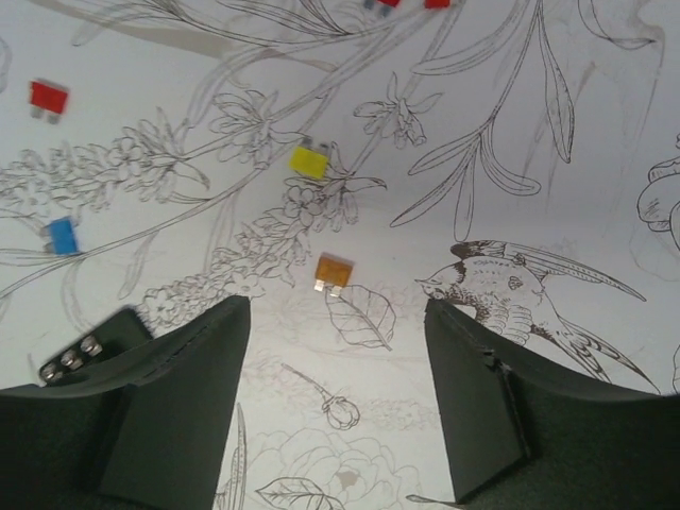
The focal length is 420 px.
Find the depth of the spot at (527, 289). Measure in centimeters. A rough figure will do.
23 cm.
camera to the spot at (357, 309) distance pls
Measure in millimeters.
235 mm.
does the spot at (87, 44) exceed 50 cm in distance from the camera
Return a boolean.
False
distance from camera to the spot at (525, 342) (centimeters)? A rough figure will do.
23 cm.
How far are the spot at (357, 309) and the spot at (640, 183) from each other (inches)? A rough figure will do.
6 in.
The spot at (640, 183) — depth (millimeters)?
219 mm.
